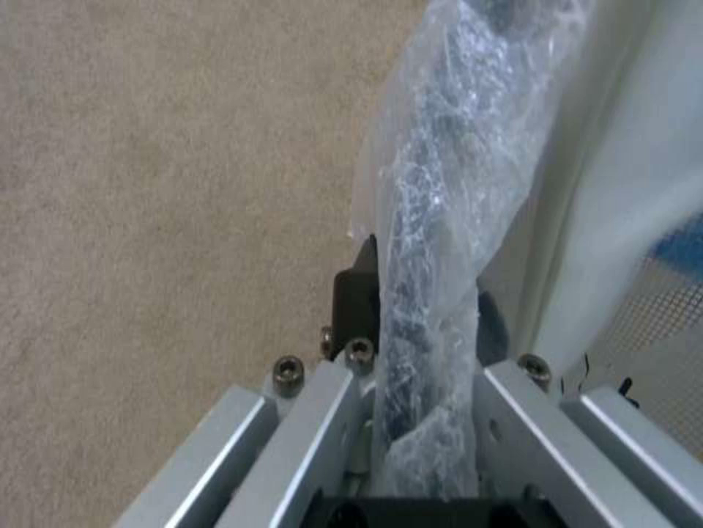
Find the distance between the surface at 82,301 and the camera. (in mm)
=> 396 mm.
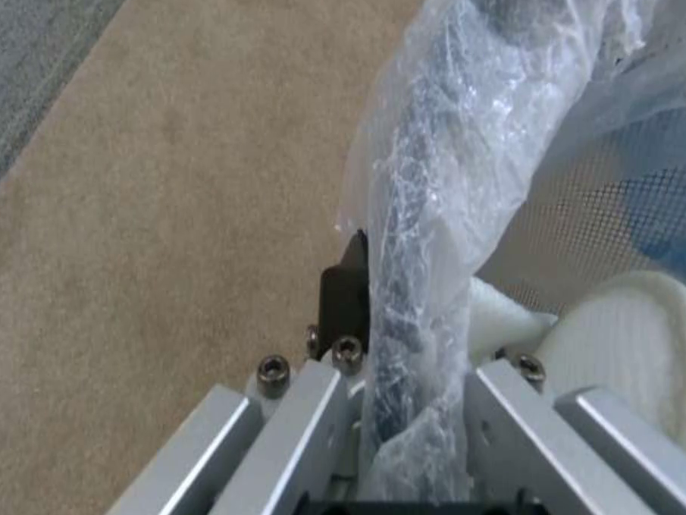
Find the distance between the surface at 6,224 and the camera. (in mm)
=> 427 mm.
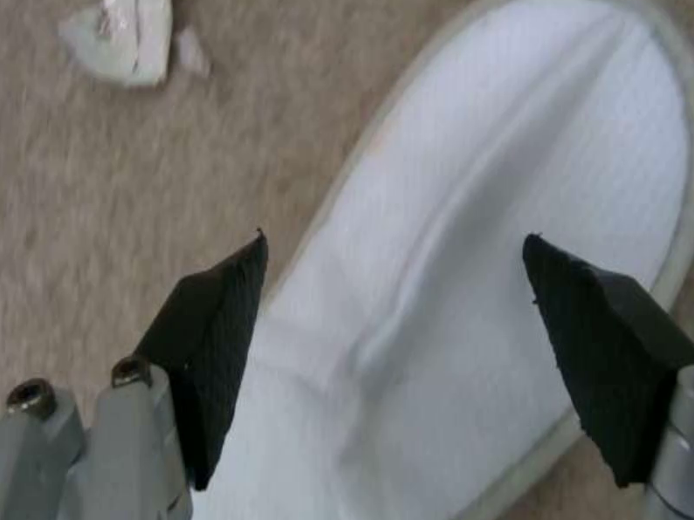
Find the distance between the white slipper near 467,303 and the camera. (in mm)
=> 136 mm.
